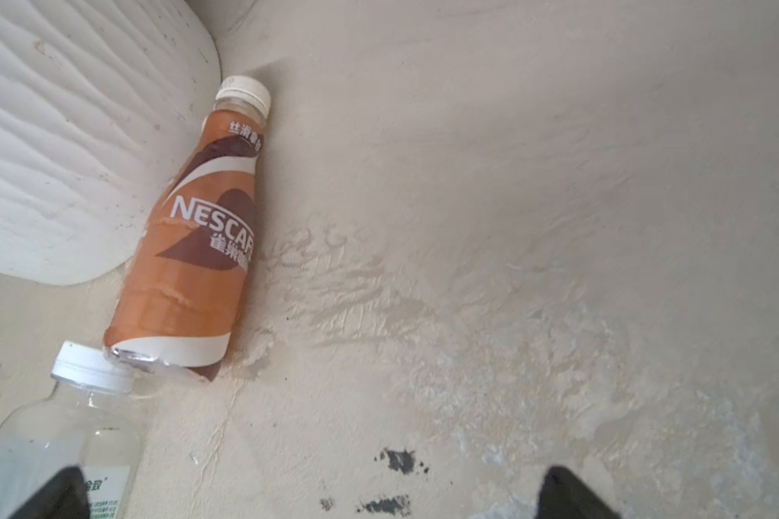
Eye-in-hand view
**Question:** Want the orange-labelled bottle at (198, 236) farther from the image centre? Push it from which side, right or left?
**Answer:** Right

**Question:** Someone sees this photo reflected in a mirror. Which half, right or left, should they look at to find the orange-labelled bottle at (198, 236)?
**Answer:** Right

